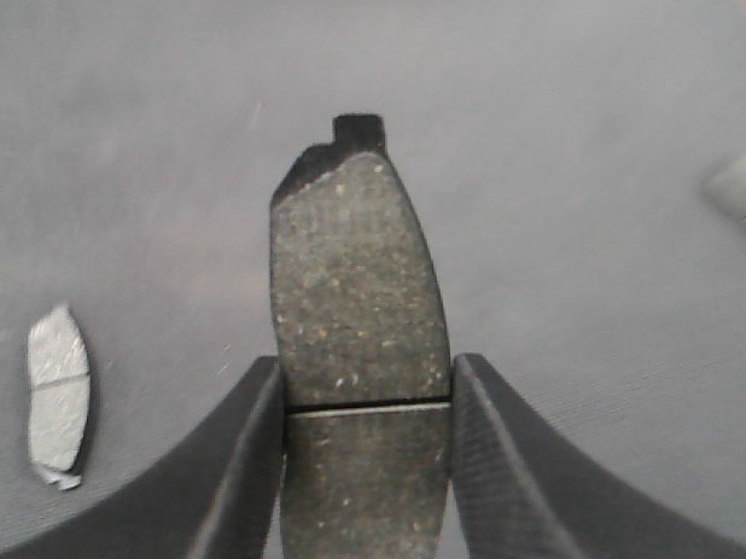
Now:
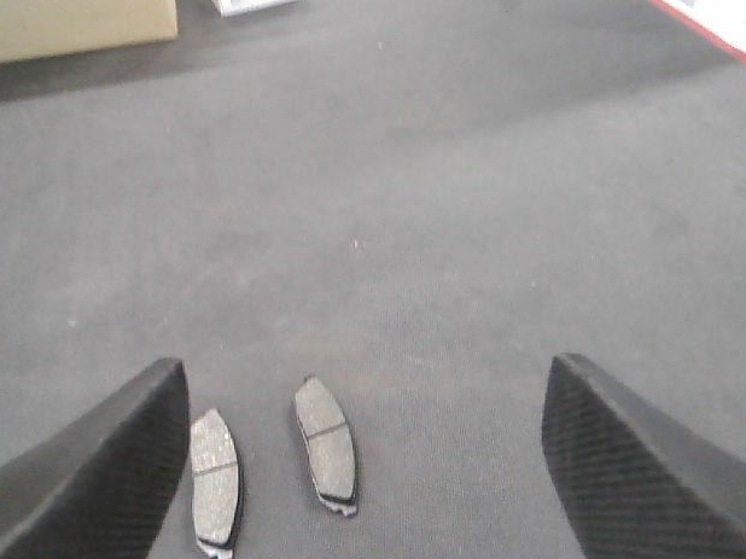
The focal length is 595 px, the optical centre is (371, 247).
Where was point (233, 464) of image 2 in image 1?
[83, 376]
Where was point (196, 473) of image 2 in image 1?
[35, 386]
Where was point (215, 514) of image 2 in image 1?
[57, 436]
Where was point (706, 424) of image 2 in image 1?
[624, 350]
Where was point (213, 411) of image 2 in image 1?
[61, 309]
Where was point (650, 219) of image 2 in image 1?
[599, 111]
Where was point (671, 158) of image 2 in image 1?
[633, 41]
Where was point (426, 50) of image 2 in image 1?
out of view
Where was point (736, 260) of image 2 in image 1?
[683, 168]
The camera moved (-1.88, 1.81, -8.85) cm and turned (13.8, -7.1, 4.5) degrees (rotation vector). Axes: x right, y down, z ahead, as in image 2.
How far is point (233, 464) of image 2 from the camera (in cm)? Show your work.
In image 1: (83, 376)
Lens distortion: small
Without the rotation = (83, 376) rotated by (-13.8, 7.1, -4.5) degrees = (165, 547)
Disparity in y = 547 - 464 = 83 px
Pixels from centre = 547 - 247 = 300 px
Depth = (focal length · move down - pixels from centre · move ahead) / disparity = (595 · 1.81 - 300 · (-8.85)) / 83 = (1076.95 - (-2655)) / 83 = 3731.95 / 83 = 45.0 cm
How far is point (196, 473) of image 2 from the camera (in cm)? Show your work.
In image 1: (35, 386)
Lens distortion: small
Without the rotation = (35, 386) rotated by (-13.8, 7.1, -4.5) degrees = (118, 560)
Disparity in y = 560 - 473 = 87 px
Pixels from centre = 560 - 247 = 313 px
Depth = (focal length · move down - pixels from centre · move ahead) / disparity = (595 · 1.81 - 313 · (-8.85)) / 87 = (1076.95 - (-2770.05)) / 87 = 3847 / 87 = 44.2 cm
